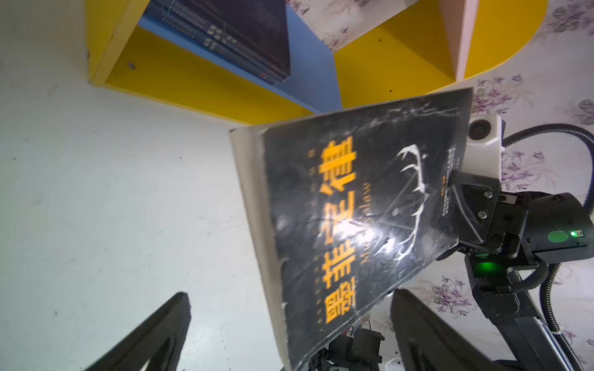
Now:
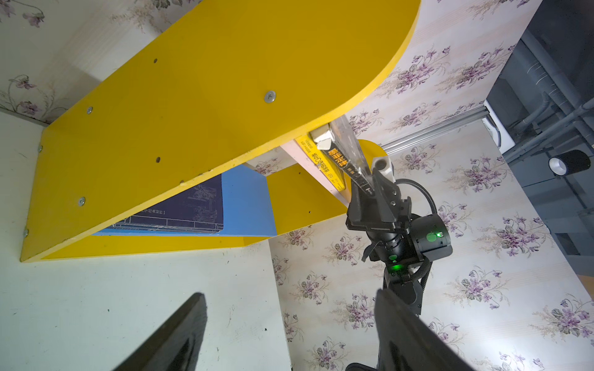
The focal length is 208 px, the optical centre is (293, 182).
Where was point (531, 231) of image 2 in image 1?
out of view
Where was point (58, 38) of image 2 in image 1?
out of view
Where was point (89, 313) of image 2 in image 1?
[164, 155]
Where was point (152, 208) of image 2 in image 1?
out of view
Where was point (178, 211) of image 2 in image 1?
[238, 23]
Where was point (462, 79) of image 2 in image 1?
out of view
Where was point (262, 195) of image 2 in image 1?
[330, 72]
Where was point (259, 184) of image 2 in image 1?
[327, 58]
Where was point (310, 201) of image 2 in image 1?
[393, 76]
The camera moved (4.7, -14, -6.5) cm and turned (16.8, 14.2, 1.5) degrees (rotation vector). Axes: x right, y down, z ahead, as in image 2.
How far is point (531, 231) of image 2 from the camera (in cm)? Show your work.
In image 1: out of view, so can't triangulate
Estimated depth ~ 67.0 cm
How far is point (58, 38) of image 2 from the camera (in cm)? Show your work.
In image 1: out of view, so can't triangulate
Estimated depth ~ 29.6 cm
